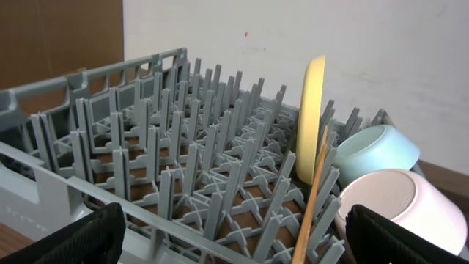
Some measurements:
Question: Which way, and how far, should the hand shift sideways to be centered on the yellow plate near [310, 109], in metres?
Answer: Estimate: 0.080 metres right.

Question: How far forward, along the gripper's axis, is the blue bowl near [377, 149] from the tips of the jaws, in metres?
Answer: Around 0.193 metres to go.

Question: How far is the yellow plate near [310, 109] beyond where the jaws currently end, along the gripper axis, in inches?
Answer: 6.7 inches ahead.

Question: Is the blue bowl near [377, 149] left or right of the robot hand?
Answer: For the blue bowl near [377, 149], it's right.

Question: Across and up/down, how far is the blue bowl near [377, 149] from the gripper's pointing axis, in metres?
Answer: Shift 0.181 metres right and 0.082 metres down.

